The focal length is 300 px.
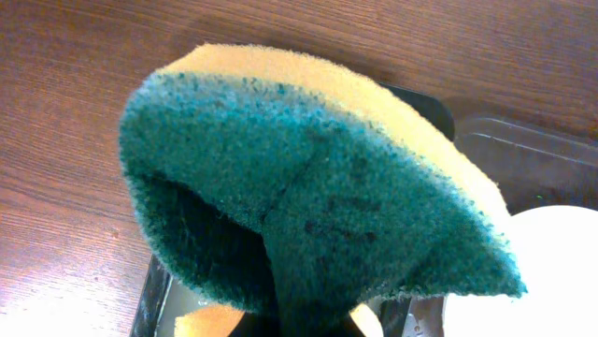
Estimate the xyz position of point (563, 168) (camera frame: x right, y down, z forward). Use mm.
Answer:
(232, 0, 264)

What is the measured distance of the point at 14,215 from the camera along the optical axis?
24.9 cm

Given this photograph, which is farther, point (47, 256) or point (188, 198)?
point (47, 256)

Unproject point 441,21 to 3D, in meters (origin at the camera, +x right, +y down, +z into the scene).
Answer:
(0.126, -0.131, 0.267)

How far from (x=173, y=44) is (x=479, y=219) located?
0.275 metres

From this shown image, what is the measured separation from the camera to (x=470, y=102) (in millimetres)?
265

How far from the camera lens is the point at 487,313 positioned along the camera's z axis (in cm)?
25.7

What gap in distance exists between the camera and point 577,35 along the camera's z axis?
0.891ft

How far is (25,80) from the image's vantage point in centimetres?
25.3

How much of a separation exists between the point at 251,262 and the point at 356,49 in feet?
0.760

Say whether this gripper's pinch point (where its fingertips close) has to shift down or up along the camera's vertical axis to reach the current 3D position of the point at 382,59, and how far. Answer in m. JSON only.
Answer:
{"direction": "up", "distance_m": 0.129}

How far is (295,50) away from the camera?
0.261m

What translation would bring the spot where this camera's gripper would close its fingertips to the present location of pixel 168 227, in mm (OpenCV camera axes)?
(-29, -20, -26)

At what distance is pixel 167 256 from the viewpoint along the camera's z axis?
0.073 metres

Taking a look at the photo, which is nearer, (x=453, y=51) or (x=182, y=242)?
(x=182, y=242)

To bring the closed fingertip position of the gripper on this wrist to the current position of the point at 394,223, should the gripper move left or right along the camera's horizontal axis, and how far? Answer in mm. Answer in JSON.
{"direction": "right", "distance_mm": 19}

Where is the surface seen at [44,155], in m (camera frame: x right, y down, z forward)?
(-0.214, -0.011, 0.251)

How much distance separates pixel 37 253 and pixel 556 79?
18.62 inches

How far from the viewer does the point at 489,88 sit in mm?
267

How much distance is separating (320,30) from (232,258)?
236 millimetres

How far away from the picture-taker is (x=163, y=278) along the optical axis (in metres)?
0.232

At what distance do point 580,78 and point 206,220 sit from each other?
1.153 feet

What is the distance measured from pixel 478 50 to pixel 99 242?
0.367 metres

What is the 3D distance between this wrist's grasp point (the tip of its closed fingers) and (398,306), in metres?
0.177

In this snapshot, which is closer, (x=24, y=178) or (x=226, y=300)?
(x=226, y=300)
